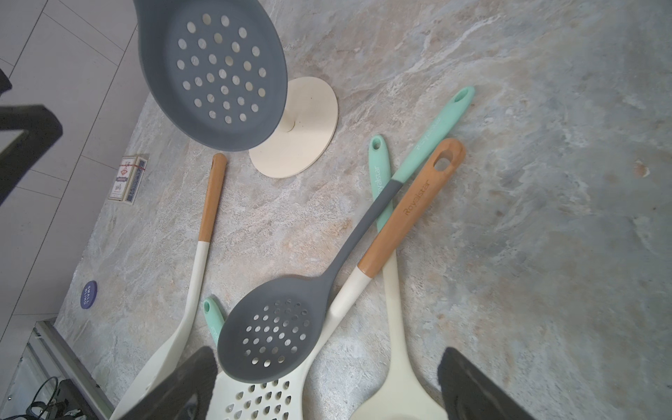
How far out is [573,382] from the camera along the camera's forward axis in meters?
0.159

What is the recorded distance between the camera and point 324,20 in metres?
0.353

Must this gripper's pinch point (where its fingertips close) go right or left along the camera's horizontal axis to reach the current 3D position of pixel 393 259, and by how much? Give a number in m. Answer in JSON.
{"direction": "right", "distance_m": 0.062}

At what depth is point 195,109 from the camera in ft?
0.656

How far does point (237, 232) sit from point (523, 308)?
31.4 cm

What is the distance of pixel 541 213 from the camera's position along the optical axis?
7.39 inches

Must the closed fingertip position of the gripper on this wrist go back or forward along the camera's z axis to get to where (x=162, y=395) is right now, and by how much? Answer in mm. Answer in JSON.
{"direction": "back", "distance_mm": 29}

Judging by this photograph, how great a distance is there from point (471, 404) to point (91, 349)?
23.19 inches

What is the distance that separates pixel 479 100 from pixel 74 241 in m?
0.822

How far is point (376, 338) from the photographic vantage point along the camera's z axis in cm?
22.0

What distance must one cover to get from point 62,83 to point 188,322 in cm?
56.9

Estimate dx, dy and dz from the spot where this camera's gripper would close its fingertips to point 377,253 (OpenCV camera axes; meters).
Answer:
(0.045, -0.025, 0.113)

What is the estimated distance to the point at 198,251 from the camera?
0.331m

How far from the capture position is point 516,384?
6.72 inches

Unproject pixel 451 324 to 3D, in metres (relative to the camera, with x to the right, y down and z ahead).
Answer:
(0.105, 0.080, 0.197)

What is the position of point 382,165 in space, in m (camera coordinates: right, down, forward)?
(0.059, -0.055, 0.245)

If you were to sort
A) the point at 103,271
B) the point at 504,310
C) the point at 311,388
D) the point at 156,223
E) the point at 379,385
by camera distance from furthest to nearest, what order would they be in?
the point at 103,271 > the point at 156,223 > the point at 311,388 > the point at 379,385 > the point at 504,310

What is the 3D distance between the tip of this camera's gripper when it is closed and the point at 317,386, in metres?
0.169

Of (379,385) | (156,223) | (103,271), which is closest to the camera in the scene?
(379,385)

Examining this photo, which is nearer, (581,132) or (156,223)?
(581,132)

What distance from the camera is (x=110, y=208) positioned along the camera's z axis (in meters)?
0.505

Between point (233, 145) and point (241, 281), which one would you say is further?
point (241, 281)

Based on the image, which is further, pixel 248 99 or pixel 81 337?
pixel 81 337

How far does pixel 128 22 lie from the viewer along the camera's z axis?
0.554m

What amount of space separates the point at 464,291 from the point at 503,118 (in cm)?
15.1

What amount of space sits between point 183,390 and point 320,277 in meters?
0.178

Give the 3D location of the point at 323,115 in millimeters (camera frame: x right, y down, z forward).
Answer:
(-3, -129, 305)
